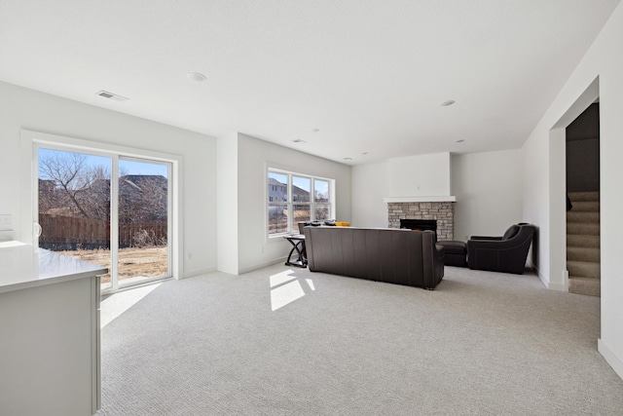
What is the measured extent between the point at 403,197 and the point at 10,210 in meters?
7.11

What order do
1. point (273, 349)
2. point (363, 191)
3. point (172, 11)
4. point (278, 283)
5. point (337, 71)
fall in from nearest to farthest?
point (172, 11) < point (273, 349) < point (337, 71) < point (278, 283) < point (363, 191)

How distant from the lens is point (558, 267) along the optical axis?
372cm

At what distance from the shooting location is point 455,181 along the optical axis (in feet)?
22.8

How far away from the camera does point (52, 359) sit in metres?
1.30

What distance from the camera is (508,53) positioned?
7.74 ft

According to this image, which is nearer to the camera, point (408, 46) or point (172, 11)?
point (172, 11)

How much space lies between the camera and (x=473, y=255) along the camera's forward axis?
16.0 feet

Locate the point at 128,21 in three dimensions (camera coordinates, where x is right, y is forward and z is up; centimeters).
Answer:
(-129, 191, 131)

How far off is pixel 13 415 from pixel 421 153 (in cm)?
717

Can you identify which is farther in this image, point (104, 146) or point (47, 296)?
point (104, 146)

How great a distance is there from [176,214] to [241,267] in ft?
4.53

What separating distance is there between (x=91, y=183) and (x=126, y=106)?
1107 mm

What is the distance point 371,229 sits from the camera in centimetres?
406

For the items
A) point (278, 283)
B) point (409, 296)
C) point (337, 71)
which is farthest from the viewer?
point (278, 283)

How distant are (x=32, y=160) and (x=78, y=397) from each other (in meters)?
2.96

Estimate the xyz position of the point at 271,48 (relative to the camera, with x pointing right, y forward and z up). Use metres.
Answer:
(-0.33, 2.24, 1.32)

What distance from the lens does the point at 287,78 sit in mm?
2773

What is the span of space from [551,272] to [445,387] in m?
3.19

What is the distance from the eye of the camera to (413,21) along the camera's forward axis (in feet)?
6.37

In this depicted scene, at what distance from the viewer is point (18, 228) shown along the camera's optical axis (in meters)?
2.89

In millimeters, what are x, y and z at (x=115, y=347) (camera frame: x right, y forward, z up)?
(-1635, 2268, -1160)
